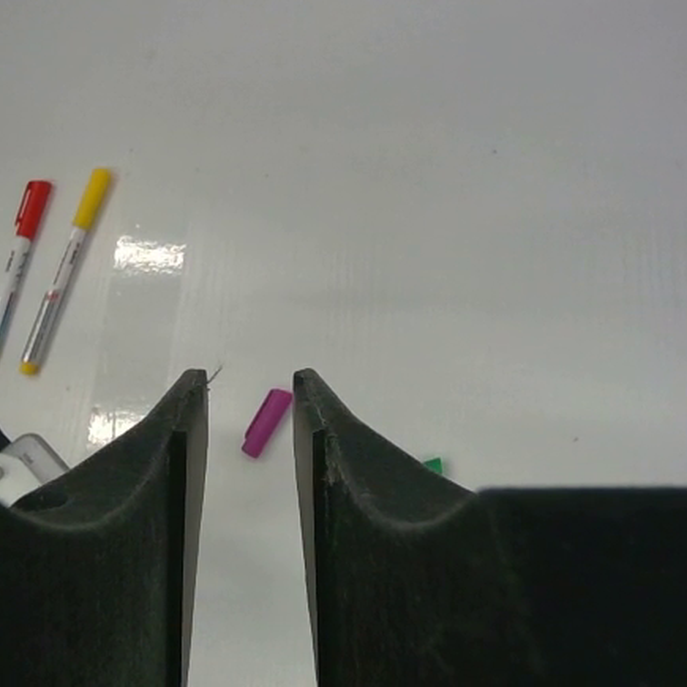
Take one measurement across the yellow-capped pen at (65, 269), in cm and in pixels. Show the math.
True size ≈ 14.1 cm
Opposite edges: (26, 374), (103, 170)
Size in pixels = √((103 - 26)² + (374 - 170)²) = 218 px
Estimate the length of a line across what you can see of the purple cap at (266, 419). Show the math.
True size ≈ 4.1 cm
Opposite edges: (247, 454), (284, 390)
Size in pixels = √((284 - 247)² + (454 - 390)²) = 74 px
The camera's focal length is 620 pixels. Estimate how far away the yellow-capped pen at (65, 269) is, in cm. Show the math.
Distance from the camera = focal length · true size / size in pixels = 620 · 14.1 / 218 = 40.1 cm
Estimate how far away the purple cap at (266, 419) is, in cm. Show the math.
Distance from the camera = focal length · true size / size in pixels = 620 · 4.1 / 74 = 34.4 cm
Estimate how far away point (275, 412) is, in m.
0.347
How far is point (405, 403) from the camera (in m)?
0.338
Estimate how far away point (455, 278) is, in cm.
34.4
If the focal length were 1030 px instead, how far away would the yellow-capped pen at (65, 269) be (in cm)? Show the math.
Distance from the camera = focal length · true size / size in pixels = 1030 · 14.1 / 218 = 66.6 cm
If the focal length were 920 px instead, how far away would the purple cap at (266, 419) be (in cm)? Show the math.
Distance from the camera = focal length · true size / size in pixels = 920 · 4.1 / 74 = 51.0 cm
